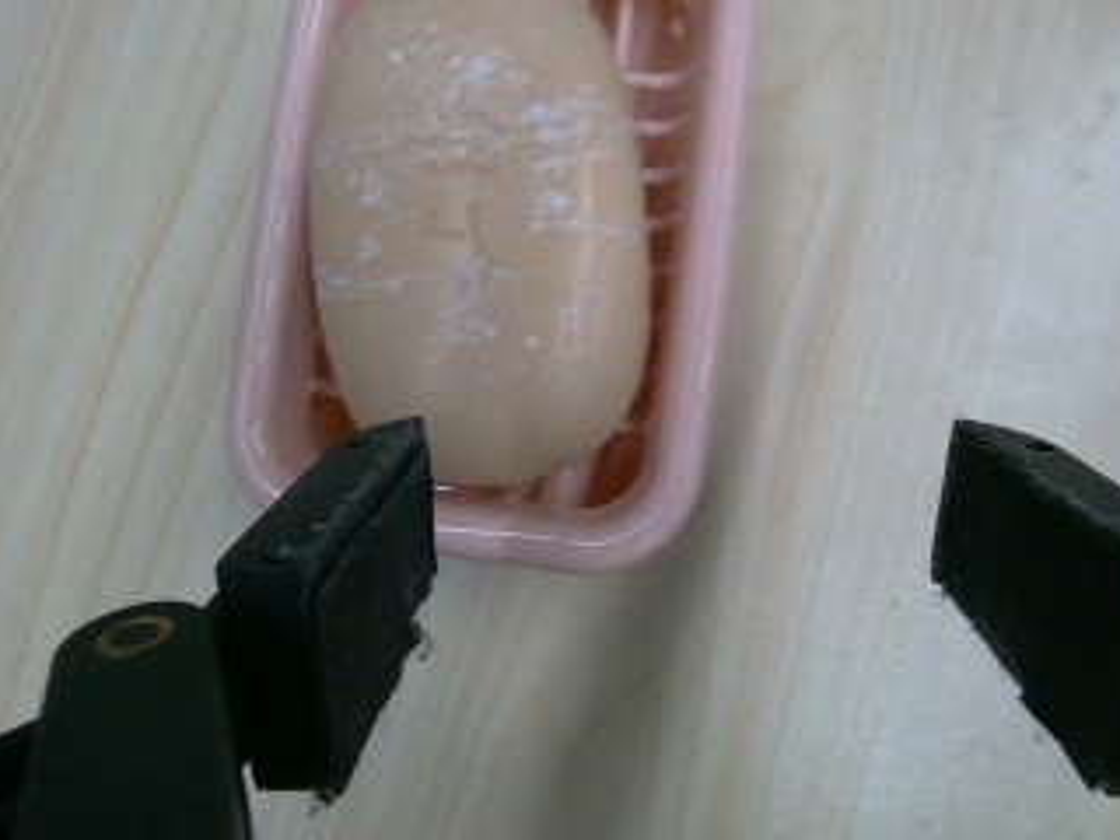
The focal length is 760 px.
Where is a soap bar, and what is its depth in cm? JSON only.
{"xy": [477, 194], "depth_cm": 12.1}
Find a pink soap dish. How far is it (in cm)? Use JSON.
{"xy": [586, 519], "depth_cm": 13.0}
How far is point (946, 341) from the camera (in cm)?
15.9
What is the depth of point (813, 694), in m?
0.156
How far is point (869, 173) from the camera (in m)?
0.163
